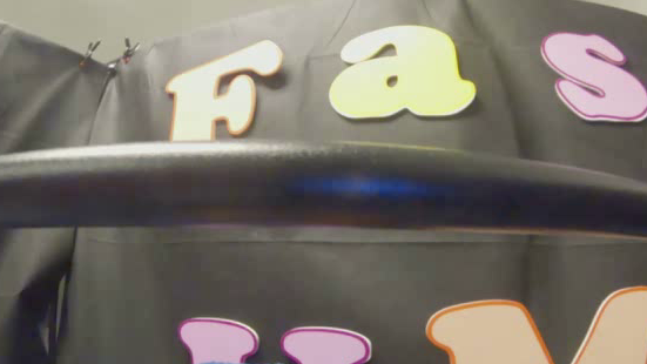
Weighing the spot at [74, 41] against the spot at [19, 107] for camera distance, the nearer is the spot at [19, 107].
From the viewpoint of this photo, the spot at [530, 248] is forty-three centimetres away.
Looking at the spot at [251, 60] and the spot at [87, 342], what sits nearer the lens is the spot at [87, 342].
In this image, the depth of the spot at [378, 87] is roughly sixty-three centimetres.
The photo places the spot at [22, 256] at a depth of fifty-seven centimetres.
